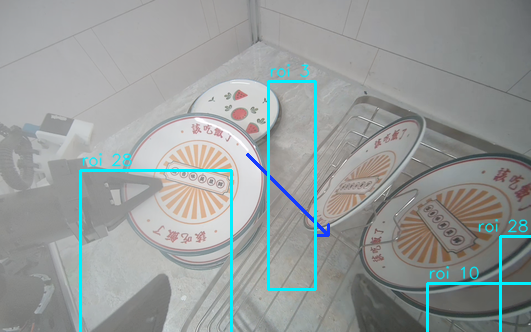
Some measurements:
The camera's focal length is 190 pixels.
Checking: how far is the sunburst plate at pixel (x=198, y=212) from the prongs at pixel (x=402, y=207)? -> 11.6 in
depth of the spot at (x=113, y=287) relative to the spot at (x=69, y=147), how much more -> 3.0 in
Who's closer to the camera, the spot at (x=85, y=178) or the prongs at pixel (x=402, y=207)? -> the spot at (x=85, y=178)
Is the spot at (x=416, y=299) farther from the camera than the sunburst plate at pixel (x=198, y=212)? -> nope
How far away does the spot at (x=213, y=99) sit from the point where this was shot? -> 18.5 in
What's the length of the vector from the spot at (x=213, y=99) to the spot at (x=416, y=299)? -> 19.5 in
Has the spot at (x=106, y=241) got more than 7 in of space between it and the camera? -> yep
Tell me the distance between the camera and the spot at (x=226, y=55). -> 25.2 in
